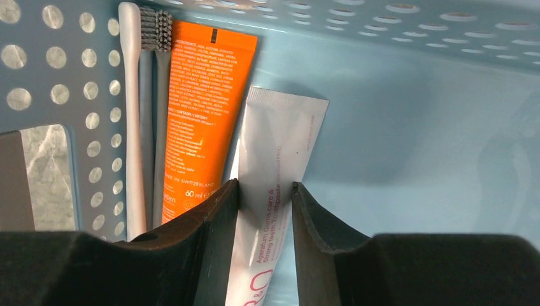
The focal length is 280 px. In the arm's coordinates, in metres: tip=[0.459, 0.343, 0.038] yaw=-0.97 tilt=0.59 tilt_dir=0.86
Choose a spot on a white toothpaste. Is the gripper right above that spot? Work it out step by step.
White toothpaste: pixel (275, 160)
Where the gripper would land: (264, 186)
Error right in the image ~ 0.007 m
Error up in the image ~ 0.017 m
Image right, in the arm's axes = (cos(yaw), sin(yaw)) = (cos(-0.97), sin(-0.97)) = (0.565, -0.825)
Image up, in the arm's axes = (-sin(yaw), cos(yaw)) = (0.825, 0.565)
Move = error right * image right + error up * image up = 0.007 * (0.565, -0.825) + 0.017 * (0.825, 0.565) = (0.018, 0.004) m
New position = tip + move = (0.459, 0.343) + (0.018, 0.004) = (0.477, 0.347) m
Distance to move = sqrt(0.018**2 + 0.004**2) = 0.018 m
Lined up (within 0.02 m)? 0.018 < 0.02, so yes
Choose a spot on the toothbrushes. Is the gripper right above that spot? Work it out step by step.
Toothbrushes: pixel (132, 127)
Where the gripper would land: (264, 186)
Error right in the image ~ -0.070 m
Error up in the image ~ 0.031 m
Image right, in the arm's axes = (cos(yaw), sin(yaw)) = (cos(-0.97), sin(-0.97)) = (0.565, -0.825)
Image up, in the arm's axes = (-sin(yaw), cos(yaw)) = (0.825, 0.565)
Move = error right * image right + error up * image up = -0.070 * (0.565, -0.825) + 0.031 * (0.825, 0.565) = (-0.014, 0.075) m
New position = tip + move = (0.459, 0.343) + (-0.014, 0.075) = (0.445, 0.418) m
Distance to move = sqrt((-0.014)**2 + 0.075**2) = 0.076 m
Lined up (within 0.02 m)? 0.076 >= 0.02, so no
